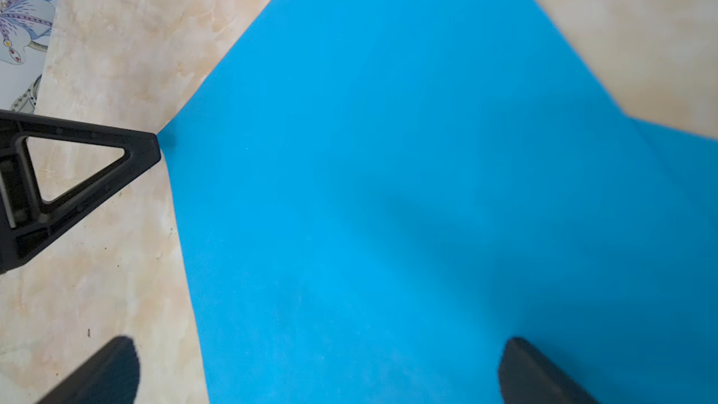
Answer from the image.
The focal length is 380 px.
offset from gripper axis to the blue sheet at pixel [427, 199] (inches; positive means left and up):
[-1.2, 1.0]
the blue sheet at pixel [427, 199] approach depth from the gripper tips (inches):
1.4
